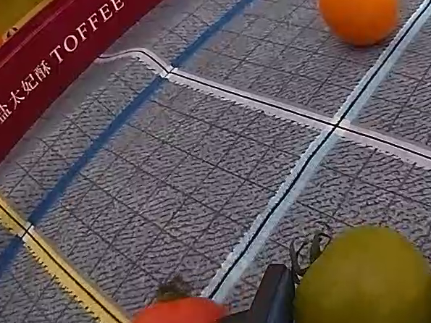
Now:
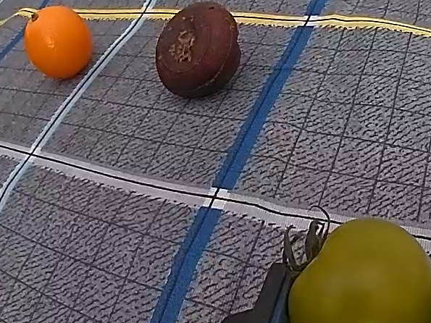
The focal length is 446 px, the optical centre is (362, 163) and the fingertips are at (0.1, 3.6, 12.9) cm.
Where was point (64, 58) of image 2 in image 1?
[370, 25]
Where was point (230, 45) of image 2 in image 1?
out of view
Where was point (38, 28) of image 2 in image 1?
out of view
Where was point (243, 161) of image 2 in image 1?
out of view
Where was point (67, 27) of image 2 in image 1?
out of view
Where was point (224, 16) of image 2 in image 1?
out of view
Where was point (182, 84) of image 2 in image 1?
out of view
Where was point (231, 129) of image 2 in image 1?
out of view
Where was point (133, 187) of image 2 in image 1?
out of view
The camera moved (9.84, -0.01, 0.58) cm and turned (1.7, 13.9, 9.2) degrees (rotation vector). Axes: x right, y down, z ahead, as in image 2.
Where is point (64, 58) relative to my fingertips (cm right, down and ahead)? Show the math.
In image 1: (370, 25)
Lens distortion: too large to triangulate
Estimated depth ≈ 18.3 cm
Right of the camera ≈ -14.9 cm
Down from the camera ≈ -5.3 cm
Offset = (right, down, depth) - fingertips = (-14.9, -5.3, 18.3) - (0.1, 3.6, 12.9) = (-15.0, -8.9, 5.4) cm
Would closing now pinch that exact spot? no
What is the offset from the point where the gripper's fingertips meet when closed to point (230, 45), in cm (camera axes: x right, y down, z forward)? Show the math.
In image 1: out of view, so can't triangulate
Estimated depth ≈ 17.0 cm
Right of the camera ≈ -5.3 cm
Down from the camera ≈ -4.8 cm
Offset = (right, down, depth) - fingertips = (-5.3, -4.8, 17.0) - (0.1, 3.6, 12.9) = (-5.4, -8.4, 4.1) cm
Would closing now pinch that exact spot? no
